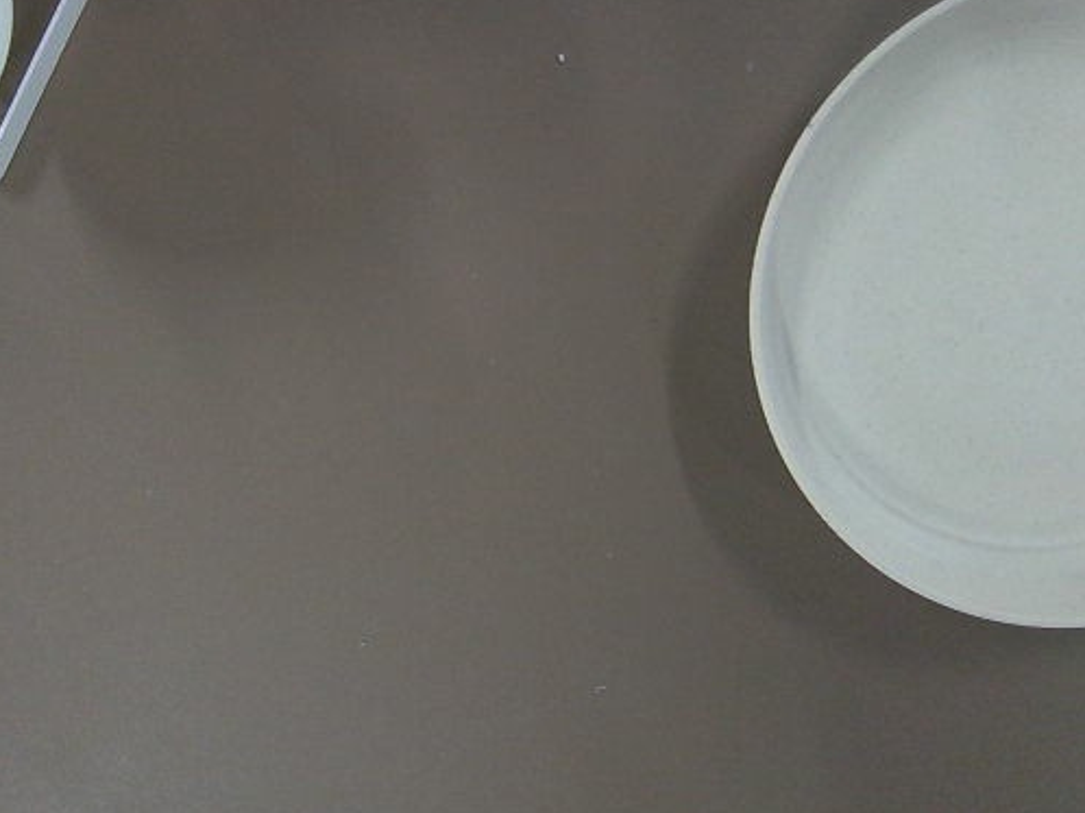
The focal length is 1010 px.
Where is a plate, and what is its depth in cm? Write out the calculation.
Position in the image: (979, 288)
Endpoints: (937, 5), (937, 602)
Span in the image = 602 − 5 = 597 px
Physical span ≈ 19.1 cm
Depth = focal length × physical span ÷ span in the image = 1010 × 19.1 ÷ 597 = 32.3 cm
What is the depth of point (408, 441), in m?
0.345
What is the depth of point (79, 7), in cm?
33.4
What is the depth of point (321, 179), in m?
0.339
